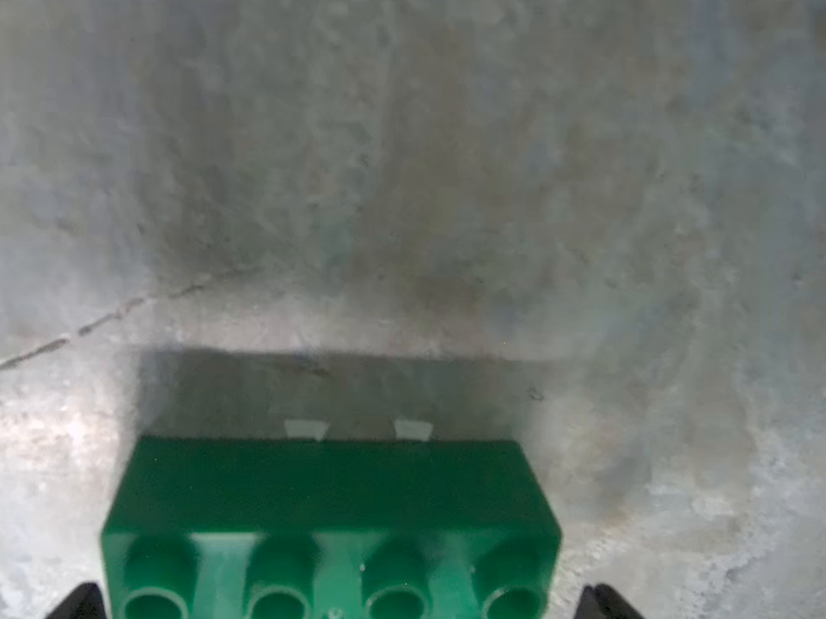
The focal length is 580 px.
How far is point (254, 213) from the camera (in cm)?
8.2
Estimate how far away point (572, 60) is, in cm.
7.6
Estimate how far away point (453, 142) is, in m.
0.080
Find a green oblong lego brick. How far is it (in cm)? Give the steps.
Position in the image: (329, 578)
Edges: (106, 576), (551, 582)
Span in the image = √((551 - 106)² + (582 - 576)²) = 445 px
Physical span ≈ 6.1 cm
Distance = focal length · physical span / span in the image = 580 · 6.1 / 445 = 8.0 cm
